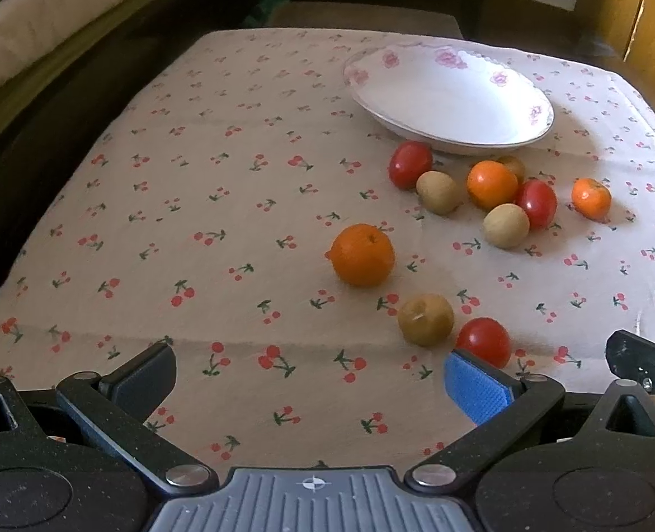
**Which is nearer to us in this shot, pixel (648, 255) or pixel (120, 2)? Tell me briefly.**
Depth-wise, of pixel (648, 255) and pixel (120, 2), the nearer is pixel (648, 255).

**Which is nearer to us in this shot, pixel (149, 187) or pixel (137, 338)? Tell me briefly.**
Depth-wise, of pixel (149, 187) and pixel (137, 338), the nearer is pixel (137, 338).

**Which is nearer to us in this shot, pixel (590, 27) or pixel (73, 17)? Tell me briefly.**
Depth-wise, of pixel (590, 27) and pixel (73, 17), the nearer is pixel (73, 17).

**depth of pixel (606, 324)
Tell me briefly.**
The camera's distance to pixel (606, 324) comes out to 21.7 centimeters.

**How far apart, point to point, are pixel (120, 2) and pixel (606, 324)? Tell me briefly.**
Going straight from pixel (120, 2) to pixel (606, 324) covers 52.9 centimeters.

